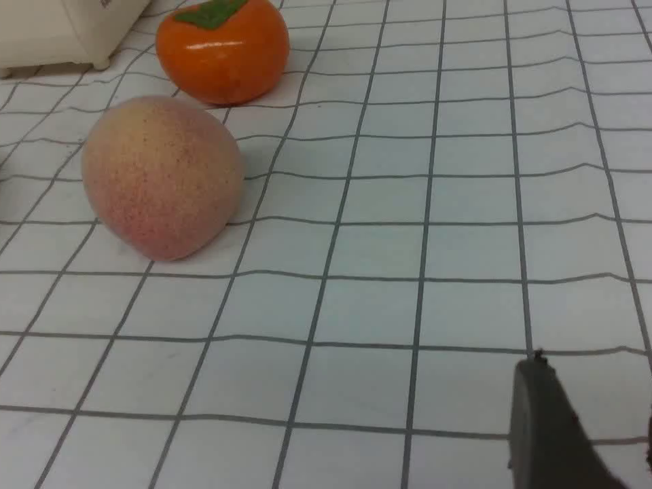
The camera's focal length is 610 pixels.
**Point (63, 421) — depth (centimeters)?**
around 26.8 cm

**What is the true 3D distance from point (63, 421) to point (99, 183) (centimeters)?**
around 10.7 cm

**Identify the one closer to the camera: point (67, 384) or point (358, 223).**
point (67, 384)

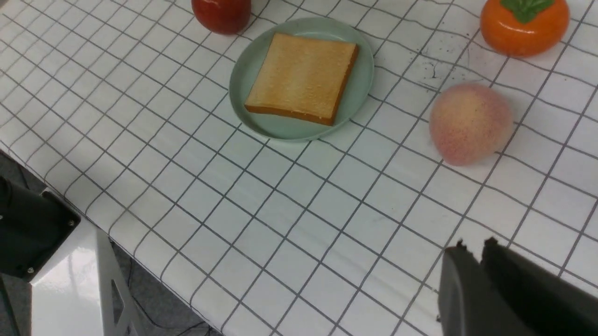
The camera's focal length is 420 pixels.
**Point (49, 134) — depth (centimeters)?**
around 62.0 cm

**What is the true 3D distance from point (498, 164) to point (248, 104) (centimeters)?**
around 29.7 cm

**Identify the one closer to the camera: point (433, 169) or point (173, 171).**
point (433, 169)

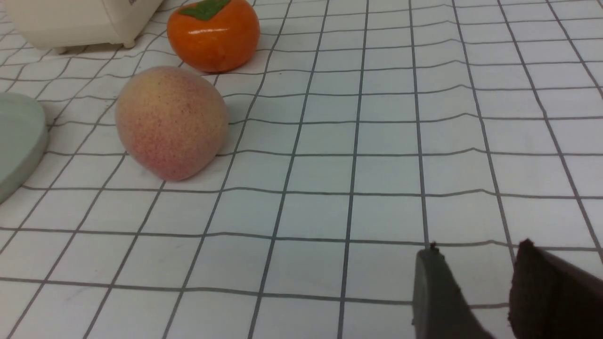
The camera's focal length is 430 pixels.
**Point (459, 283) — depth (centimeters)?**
around 23.5 cm

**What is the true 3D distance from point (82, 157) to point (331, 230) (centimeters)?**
around 22.8 cm

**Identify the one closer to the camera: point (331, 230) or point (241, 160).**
point (331, 230)

